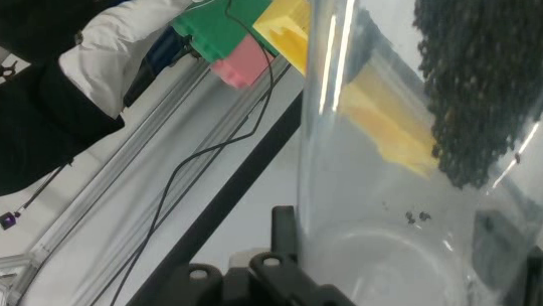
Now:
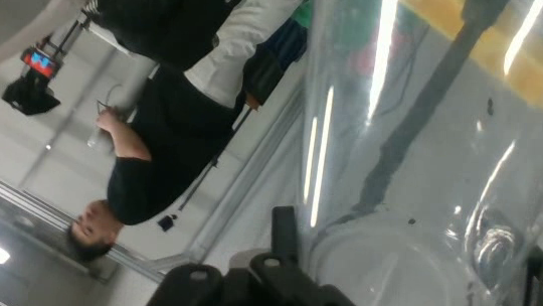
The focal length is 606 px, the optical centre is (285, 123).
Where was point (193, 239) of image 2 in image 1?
[37, 239]
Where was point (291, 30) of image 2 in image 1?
[165, 36]
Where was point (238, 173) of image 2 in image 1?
[96, 174]
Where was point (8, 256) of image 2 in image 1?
out of view
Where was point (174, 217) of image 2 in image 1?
[17, 215]
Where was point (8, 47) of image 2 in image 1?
out of view
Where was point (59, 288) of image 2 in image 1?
out of view
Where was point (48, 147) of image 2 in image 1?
out of view
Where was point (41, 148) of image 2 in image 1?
out of view
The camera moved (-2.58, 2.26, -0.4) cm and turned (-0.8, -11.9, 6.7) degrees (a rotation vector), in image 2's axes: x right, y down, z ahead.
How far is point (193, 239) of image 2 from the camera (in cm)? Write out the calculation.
Match in image 1: (37, 239)
Lens distortion: small
With the camera's turn undone = (37, 239) rotated by (0.8, 11.9, -6.7) degrees = (188, 243)
Parallax in x = 188 − 193 = -5 px, too small to triangulate
Estimated depth ≈ 396.2 cm
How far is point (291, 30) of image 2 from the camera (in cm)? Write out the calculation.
Match in image 1: (165, 36)
Lens distortion: small
With the camera's turn undone = (165, 36) rotated by (0.8, 11.9, -6.7) degrees = (282, 36)
Parallax in x = 282 − 291 = -9 px, too small to triangulate
Estimated depth ≈ 294.5 cm
